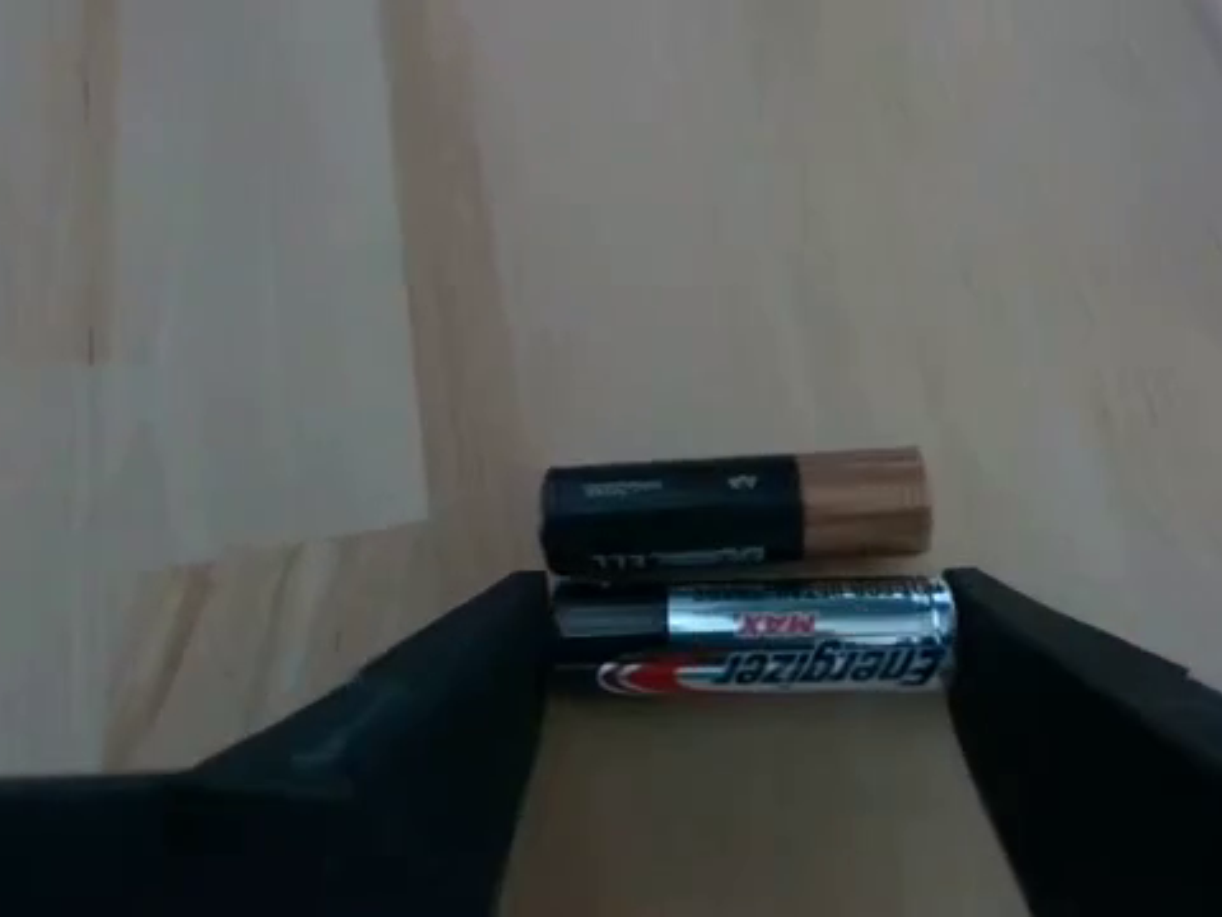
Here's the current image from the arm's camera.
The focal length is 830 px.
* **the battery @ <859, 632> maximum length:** 4 cm.
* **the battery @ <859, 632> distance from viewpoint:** 9 cm.
